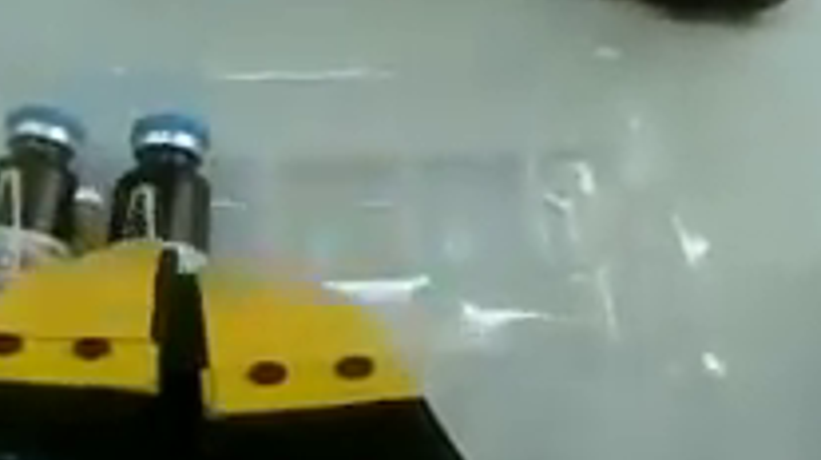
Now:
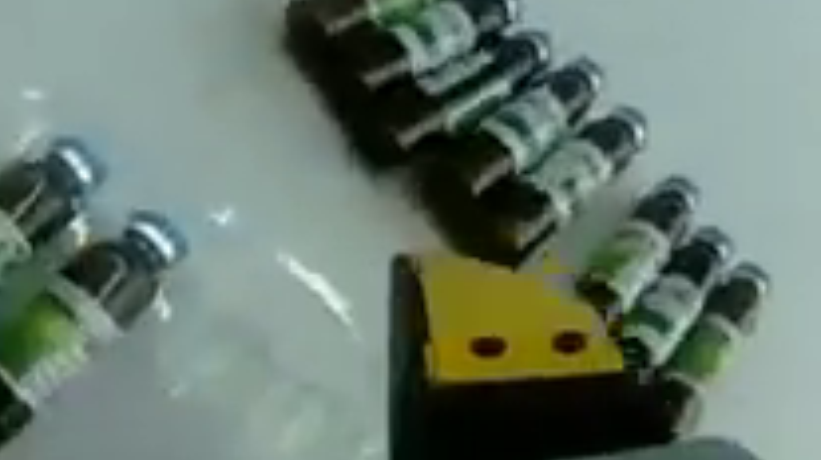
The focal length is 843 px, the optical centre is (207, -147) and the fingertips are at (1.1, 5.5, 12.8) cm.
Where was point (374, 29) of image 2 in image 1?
out of view
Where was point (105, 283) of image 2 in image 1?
[148, 218]
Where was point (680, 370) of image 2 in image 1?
out of view
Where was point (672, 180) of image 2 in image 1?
out of view
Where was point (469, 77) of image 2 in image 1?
out of view
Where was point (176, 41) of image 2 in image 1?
out of view
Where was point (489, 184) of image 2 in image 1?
out of view
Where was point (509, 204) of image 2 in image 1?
out of view
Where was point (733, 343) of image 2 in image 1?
out of view
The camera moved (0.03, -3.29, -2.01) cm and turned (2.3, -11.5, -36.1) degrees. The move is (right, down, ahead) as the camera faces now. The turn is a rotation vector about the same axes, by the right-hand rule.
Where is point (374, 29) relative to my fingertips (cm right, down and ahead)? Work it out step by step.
In image 1: out of view, so can't triangulate
Depth ≈ 22.3 cm
Right of the camera ≈ 4.6 cm
Down from the camera ≈ 4.8 cm
Offset = (right, down, depth) − fingertips = (4.6, 4.8, 22.3) − (1.1, 5.5, 12.8) = (3.5, -0.7, 9.5) cm
Is that point where the fingertips would close? no
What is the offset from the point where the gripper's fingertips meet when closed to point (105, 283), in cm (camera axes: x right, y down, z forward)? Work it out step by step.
In image 1: (148, 218)
Lens distortion: too large to triangulate
Depth ≈ 14.1 cm
Right of the camera ≈ -1.9 cm
Down from the camera ≈ 8.0 cm
Offset = (right, down, depth) − fingertips = (-1.9, 8.0, 14.1) − (1.1, 5.5, 12.8) = (-3.0, 2.5, 1.3) cm
Is that point where the fingertips would close? no
